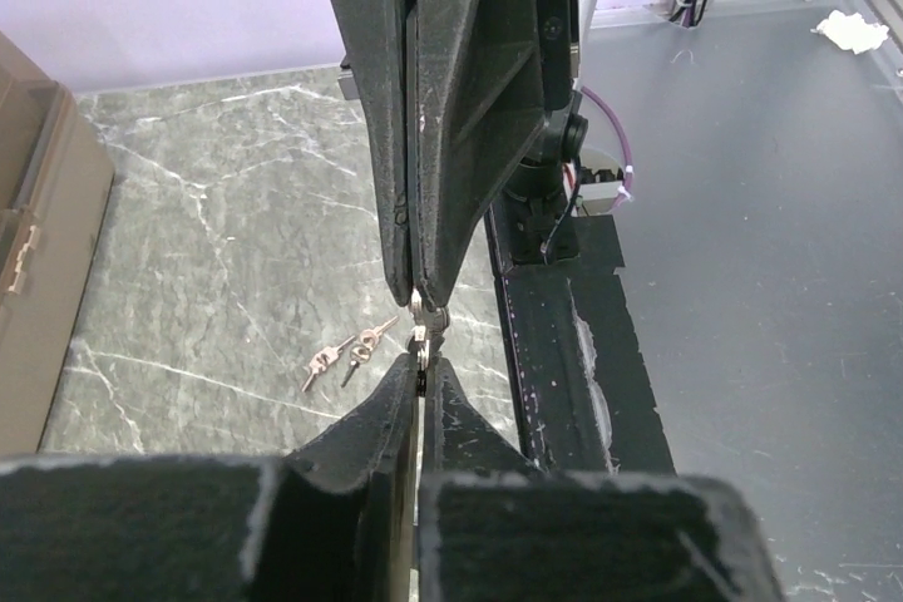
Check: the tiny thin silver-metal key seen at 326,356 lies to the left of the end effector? Yes
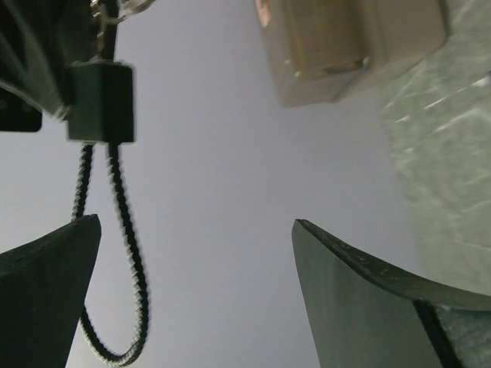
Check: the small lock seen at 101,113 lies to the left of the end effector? Yes
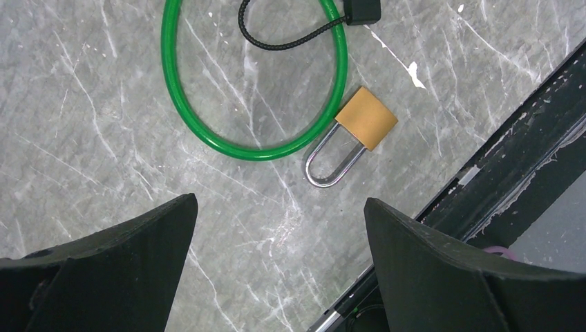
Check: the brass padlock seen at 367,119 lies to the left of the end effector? No
